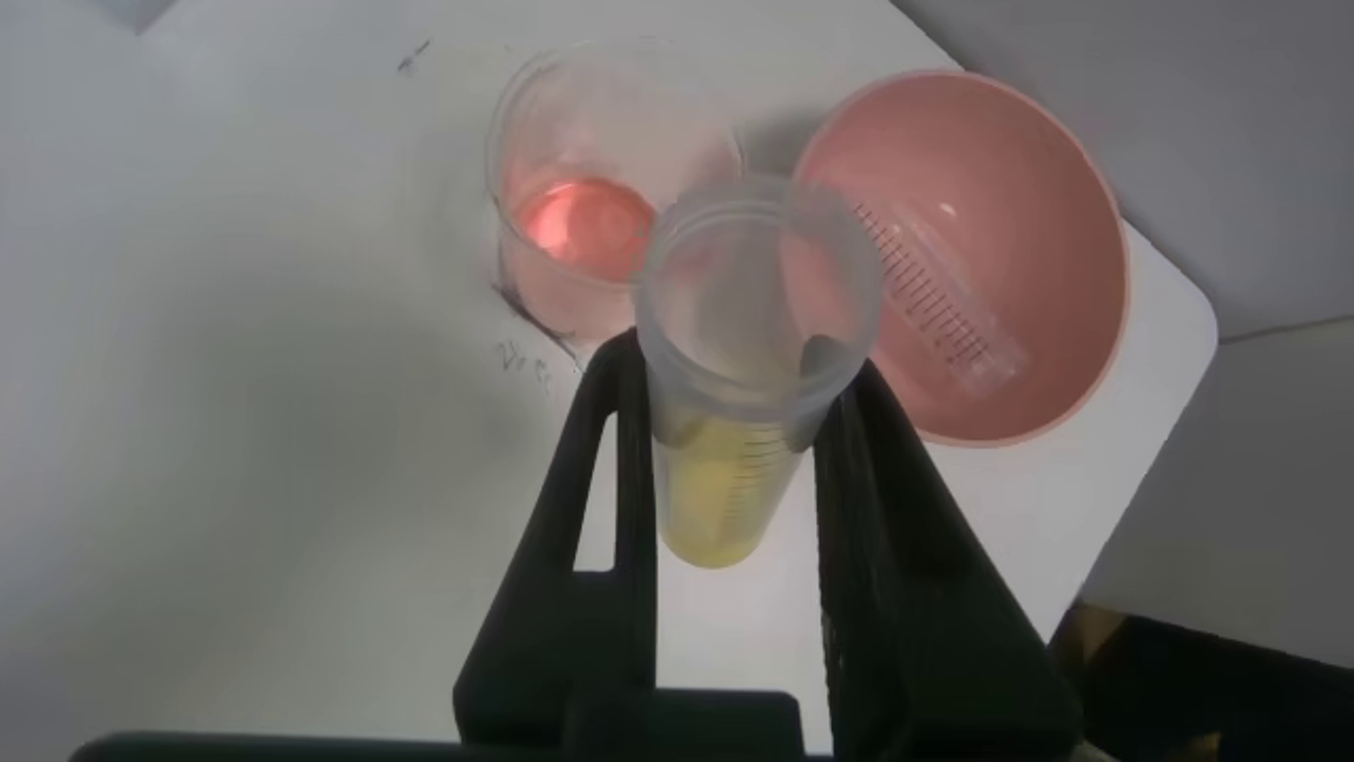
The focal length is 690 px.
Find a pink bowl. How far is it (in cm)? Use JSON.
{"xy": [938, 147], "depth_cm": 30.1}
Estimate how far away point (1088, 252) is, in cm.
28.7
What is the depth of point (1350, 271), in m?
0.318
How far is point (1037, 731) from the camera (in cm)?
6.4
